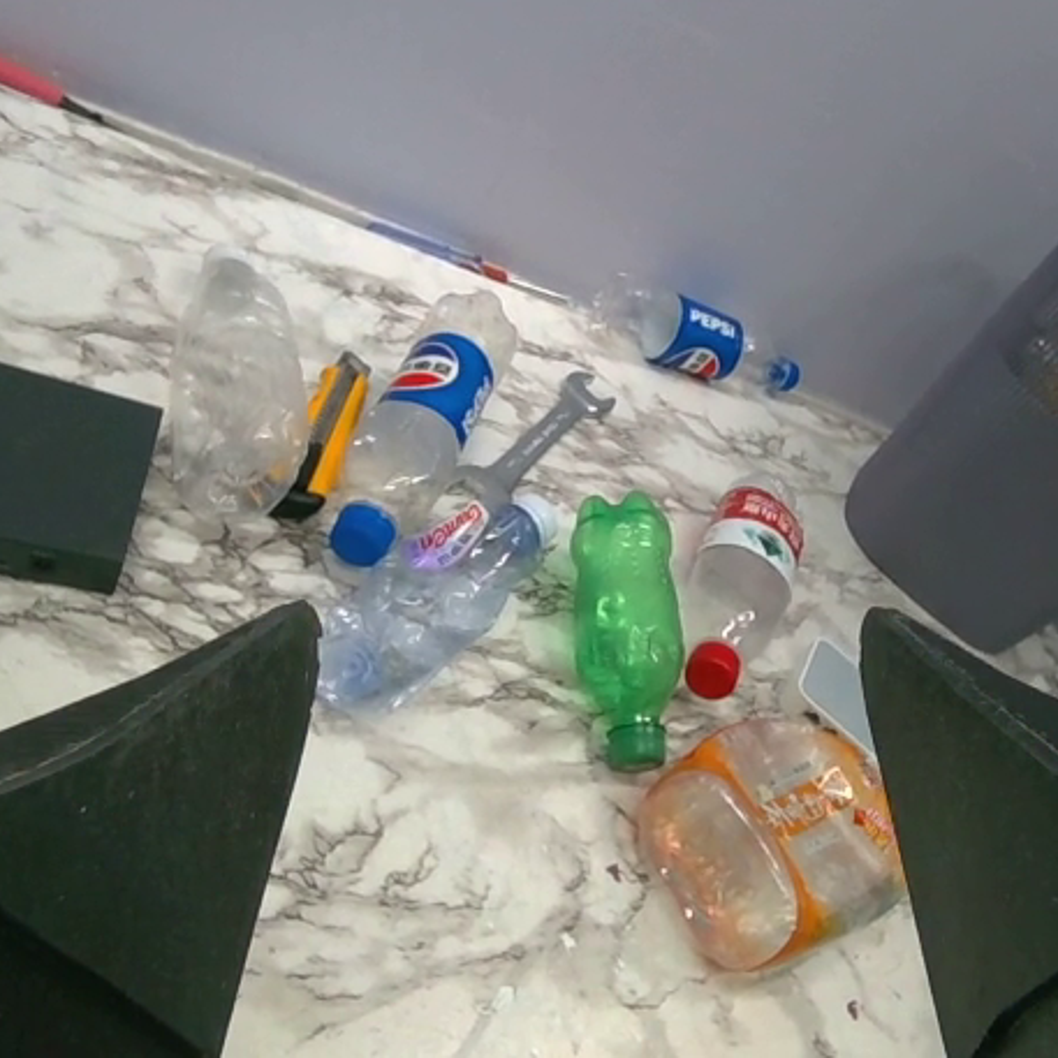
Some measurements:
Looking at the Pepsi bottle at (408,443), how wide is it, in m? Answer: 0.056 meters
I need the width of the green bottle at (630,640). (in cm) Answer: 5.9 centimeters
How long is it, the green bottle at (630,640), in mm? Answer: 154 millimeters
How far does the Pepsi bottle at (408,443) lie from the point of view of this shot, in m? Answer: 0.502 meters
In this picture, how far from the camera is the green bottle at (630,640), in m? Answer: 0.491 meters
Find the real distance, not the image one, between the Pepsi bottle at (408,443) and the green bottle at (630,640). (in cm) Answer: 16.3 centimeters
